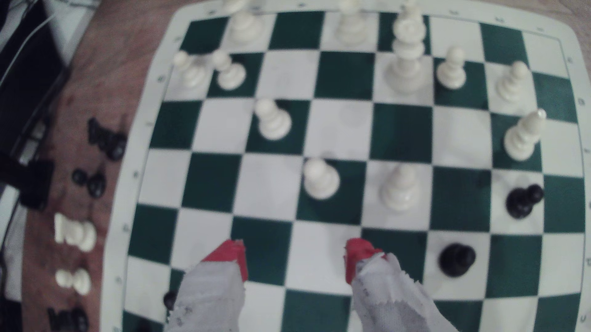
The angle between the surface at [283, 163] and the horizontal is 0 degrees.
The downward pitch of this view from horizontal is 67 degrees.
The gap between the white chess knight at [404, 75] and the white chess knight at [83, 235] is 0.226 metres.
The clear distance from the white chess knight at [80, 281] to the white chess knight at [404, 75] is 0.246 metres.
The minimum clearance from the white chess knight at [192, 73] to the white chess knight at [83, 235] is 0.125 metres.
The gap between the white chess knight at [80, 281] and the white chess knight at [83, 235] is 0.014 metres.
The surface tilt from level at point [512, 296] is 0 degrees.
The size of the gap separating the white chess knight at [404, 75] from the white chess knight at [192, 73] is 0.124 metres.
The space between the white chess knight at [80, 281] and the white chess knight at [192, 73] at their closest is 0.157 metres.
